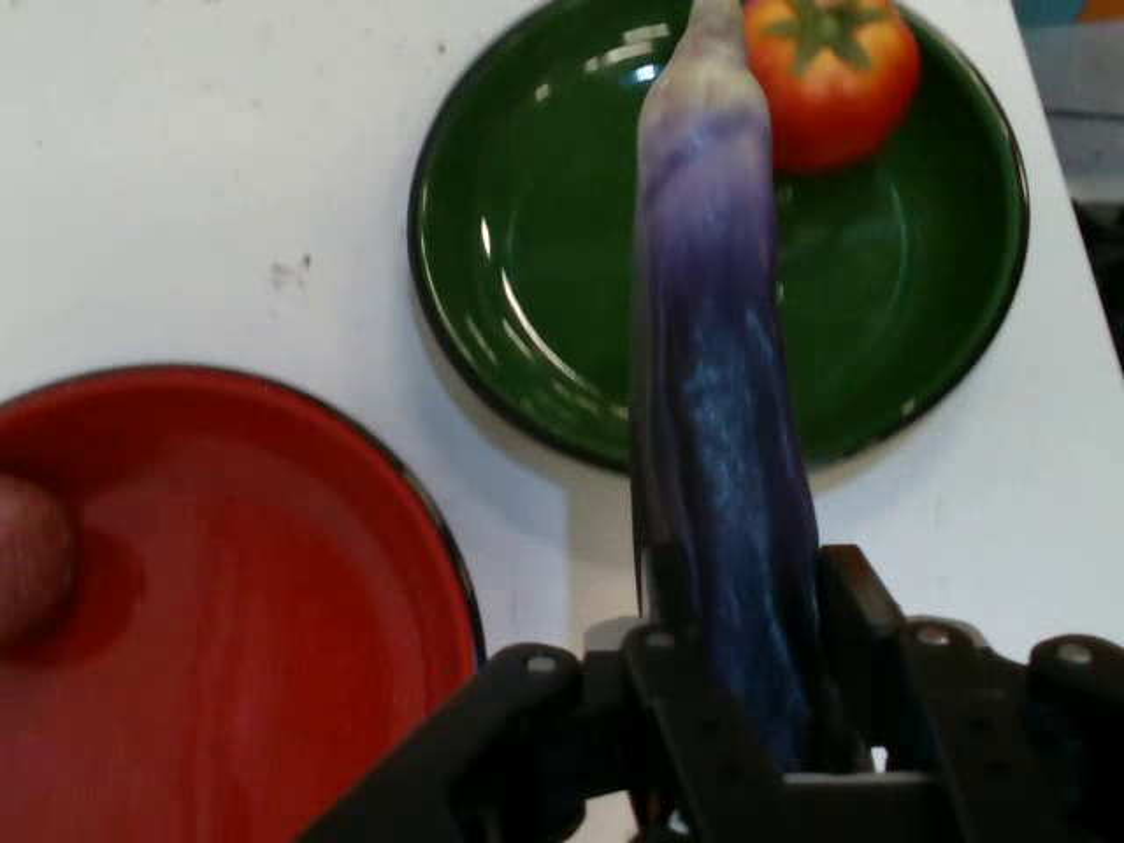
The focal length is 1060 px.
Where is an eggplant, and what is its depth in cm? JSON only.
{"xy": [724, 517], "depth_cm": 17.8}
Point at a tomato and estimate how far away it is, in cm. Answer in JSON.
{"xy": [836, 62], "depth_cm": 37.2}
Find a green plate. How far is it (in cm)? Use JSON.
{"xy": [903, 246], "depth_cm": 41.0}
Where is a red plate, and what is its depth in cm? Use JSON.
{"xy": [271, 619], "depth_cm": 38.3}
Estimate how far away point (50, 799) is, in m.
0.370
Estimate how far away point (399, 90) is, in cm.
46.1
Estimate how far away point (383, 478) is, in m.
0.364
